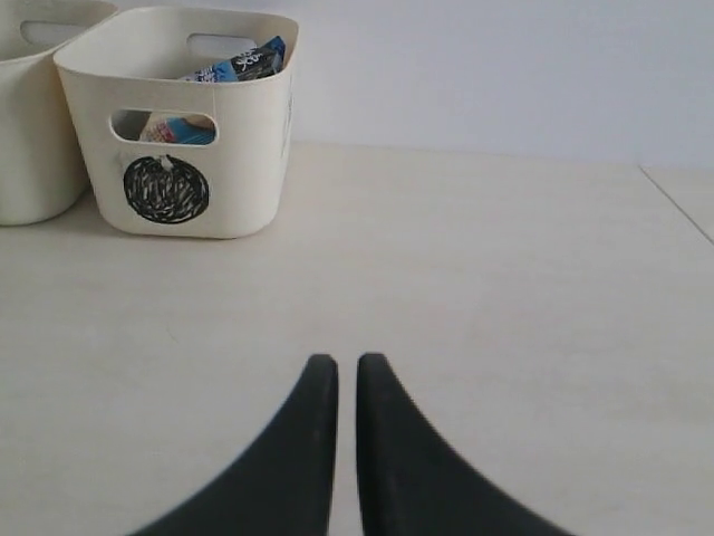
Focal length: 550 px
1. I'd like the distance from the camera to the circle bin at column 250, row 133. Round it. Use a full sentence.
From the viewpoint of this photo, the circle bin at column 250, row 133 is 43 cm away.
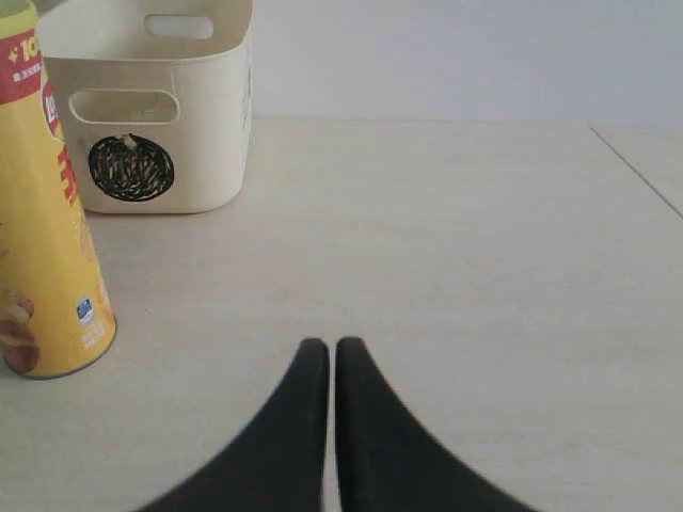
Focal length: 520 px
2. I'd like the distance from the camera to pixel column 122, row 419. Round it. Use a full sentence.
From the viewpoint of this photo, pixel column 122, row 419 is 30 cm away.
